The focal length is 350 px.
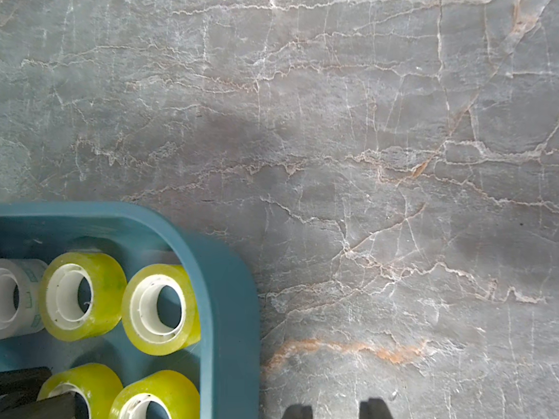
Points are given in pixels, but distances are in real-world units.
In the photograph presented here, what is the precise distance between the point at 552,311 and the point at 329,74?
15.8 centimetres

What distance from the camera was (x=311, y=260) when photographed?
186 millimetres

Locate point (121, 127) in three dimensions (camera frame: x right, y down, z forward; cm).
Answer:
(-10.0, -4.9, 25.0)

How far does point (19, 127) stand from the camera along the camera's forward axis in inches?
11.33

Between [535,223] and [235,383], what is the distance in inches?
5.97

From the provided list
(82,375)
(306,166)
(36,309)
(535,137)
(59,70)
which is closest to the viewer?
(535,137)

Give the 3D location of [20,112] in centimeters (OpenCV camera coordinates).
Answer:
(-18.2, -6.3, 28.9)

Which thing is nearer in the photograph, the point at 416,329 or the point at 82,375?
the point at 416,329

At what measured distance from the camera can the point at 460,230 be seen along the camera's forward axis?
0.16 meters

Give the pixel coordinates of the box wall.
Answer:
(228, 309)

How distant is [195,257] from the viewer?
13.5 centimetres

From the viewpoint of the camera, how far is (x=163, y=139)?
0.23 meters

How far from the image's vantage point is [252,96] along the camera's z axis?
21.3 cm

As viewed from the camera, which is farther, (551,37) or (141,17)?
(141,17)

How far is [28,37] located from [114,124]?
107 mm

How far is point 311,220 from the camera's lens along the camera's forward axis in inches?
7.44

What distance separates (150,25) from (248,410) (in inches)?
8.92

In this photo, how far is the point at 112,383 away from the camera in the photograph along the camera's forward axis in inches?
8.70
